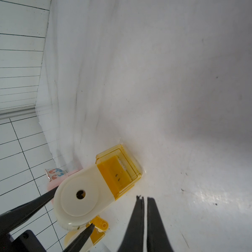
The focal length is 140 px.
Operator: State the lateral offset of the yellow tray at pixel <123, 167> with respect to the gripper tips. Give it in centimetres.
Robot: left by 2.7 cm
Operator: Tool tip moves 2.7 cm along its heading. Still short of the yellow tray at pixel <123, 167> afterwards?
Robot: yes
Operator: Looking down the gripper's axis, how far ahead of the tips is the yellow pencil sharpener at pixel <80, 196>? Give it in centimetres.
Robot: about 3.6 cm
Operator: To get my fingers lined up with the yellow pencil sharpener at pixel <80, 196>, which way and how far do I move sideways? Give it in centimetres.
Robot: left by 6.8 cm
